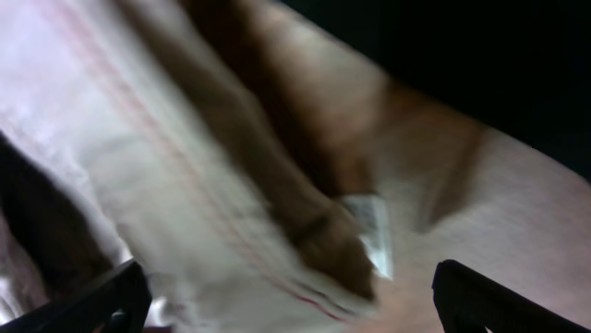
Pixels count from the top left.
[request] How far is the black garment @ (462, 64) away from the spot at (457, 145)?
[reply] 2.4 cm
[request] Depth to the black garment @ (462, 64), please.
[reply] 8.1 cm
[request] Where along the depth axis is the spot at (426, 197), counting from the camera?
[reply] 10.3 cm
[request] distance from camera to the spot at (366, 29)?
[reply] 8.2 cm
